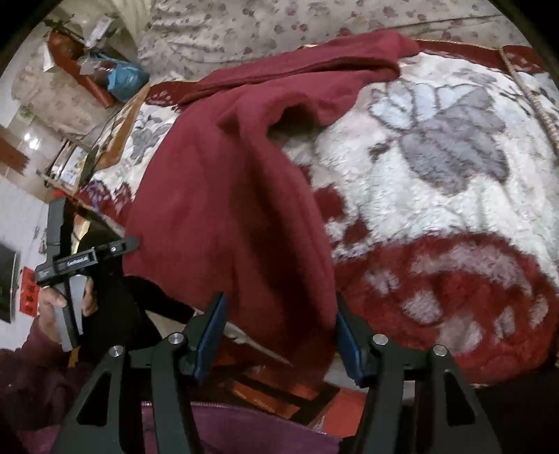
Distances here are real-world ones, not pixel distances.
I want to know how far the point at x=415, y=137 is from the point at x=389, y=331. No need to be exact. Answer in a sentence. The point at x=415, y=137 and the point at x=389, y=331 sit about 13 cm from each other.
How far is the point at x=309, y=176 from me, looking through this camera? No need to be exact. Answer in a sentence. Seen from the camera, the point at x=309, y=176 lies at a depth of 14 cm.
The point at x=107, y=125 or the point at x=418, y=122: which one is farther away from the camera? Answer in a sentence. For the point at x=107, y=125 versus the point at x=418, y=122, the deeper object is the point at x=107, y=125.
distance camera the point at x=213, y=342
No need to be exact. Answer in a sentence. The camera is separated from the point at x=213, y=342 by 9 cm.
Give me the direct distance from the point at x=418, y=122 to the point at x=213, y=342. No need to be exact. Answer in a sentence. Measured in 3D, the distance from the point at x=418, y=122 to the point at x=213, y=342 is 19 cm.
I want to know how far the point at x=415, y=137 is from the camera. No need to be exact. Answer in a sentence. The photo places the point at x=415, y=137 at a depth of 11 cm.
